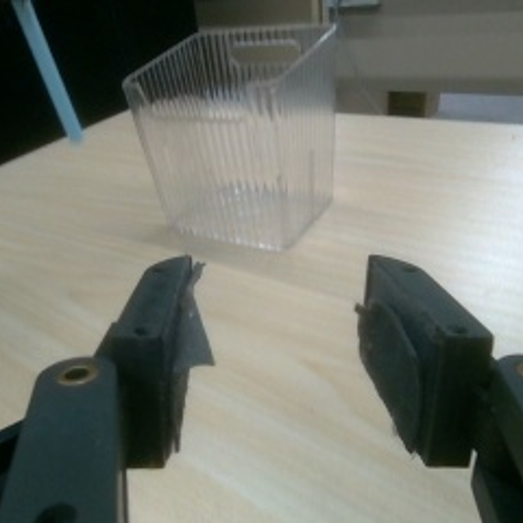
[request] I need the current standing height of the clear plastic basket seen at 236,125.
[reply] 0.111 m.
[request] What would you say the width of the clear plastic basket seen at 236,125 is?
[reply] 0.125 m.
